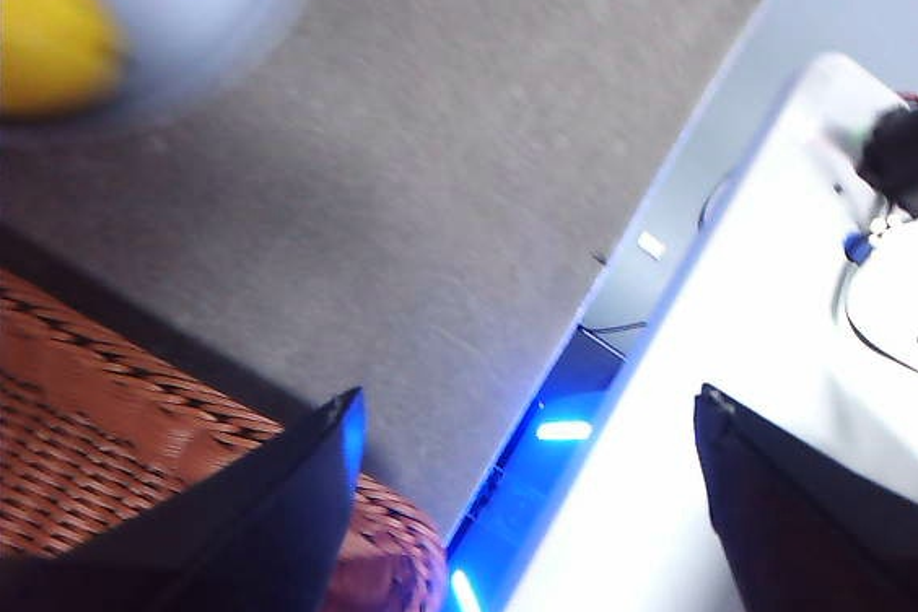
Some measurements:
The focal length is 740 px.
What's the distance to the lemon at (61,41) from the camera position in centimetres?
28.0 cm
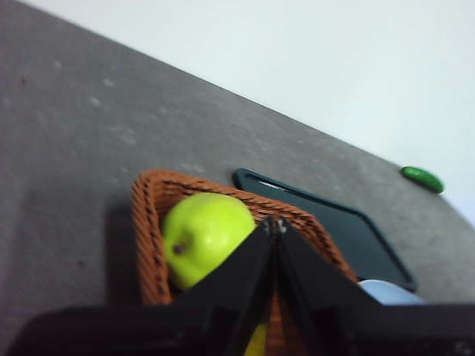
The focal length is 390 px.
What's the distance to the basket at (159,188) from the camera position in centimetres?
30.5 cm
